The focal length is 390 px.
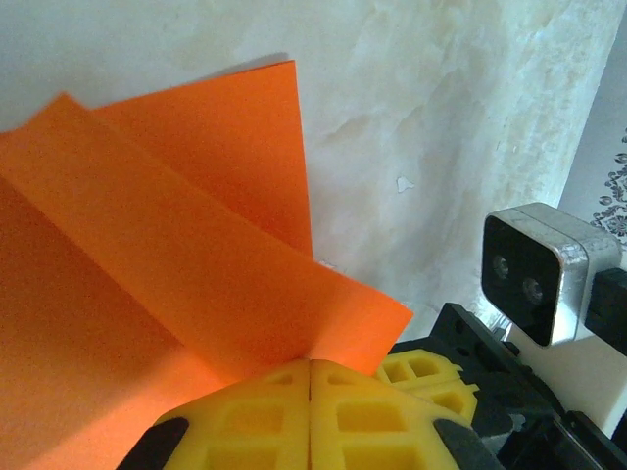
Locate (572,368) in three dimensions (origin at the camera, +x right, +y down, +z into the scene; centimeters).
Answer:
(10.4, 5.1, 14.9)

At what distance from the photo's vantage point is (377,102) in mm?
126

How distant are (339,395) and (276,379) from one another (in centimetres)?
1.5

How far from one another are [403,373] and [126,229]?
122mm

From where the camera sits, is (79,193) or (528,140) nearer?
(79,193)

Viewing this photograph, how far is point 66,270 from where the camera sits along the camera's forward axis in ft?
0.234

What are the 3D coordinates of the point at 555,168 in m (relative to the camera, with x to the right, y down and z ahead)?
(0.265, -0.074, 0.407)

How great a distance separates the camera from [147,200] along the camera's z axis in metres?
0.073

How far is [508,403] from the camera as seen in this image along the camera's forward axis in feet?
0.458

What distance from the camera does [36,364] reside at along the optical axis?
0.072 metres

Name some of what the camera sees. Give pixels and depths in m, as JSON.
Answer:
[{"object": "folded orange paper", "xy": [148, 265], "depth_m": 0.078}]

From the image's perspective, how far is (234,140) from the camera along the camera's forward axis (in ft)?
0.288

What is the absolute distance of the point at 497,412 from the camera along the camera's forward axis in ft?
0.446

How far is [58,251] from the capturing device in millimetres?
69

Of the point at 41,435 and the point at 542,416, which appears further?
the point at 542,416

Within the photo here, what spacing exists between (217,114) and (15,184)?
0.129 ft

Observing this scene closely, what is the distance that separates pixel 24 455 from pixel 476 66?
0.206 meters
